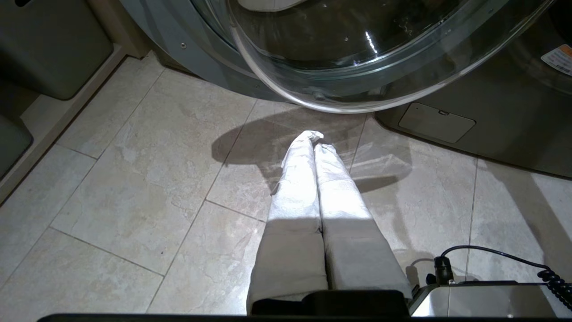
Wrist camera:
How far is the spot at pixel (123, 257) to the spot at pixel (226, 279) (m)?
Best guess: 0.27 m.

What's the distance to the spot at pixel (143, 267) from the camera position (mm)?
The camera is 713 mm from the spot at pixel (143, 267).

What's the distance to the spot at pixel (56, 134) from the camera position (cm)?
Around 86 cm.

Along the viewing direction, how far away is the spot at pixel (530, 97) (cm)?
It's about 61 cm away.

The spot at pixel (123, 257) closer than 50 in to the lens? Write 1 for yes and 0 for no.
1

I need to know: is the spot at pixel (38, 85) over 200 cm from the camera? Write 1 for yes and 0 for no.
0

